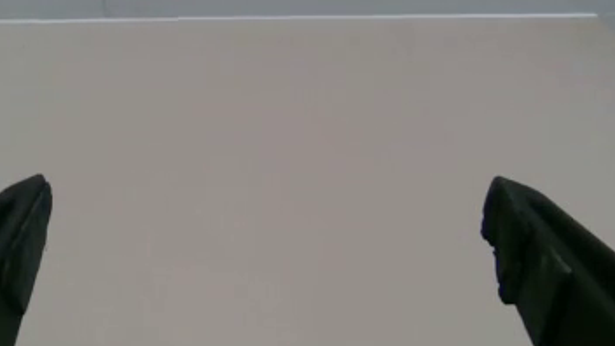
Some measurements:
Operator: So how far away from us is the spot at [91, 306] in this picture?
Robot: 33.3 centimeters.
Operator: Find the depth of the spot at [89, 126].
Robot: 46.4 centimeters.
Operator: Using depth, how far is the spot at [91, 306] from the spot at [290, 282]?
Robot: 12.5 centimeters.
Operator: The spot at [565, 149] is how far from the camera?
Robot: 48.4 centimeters.
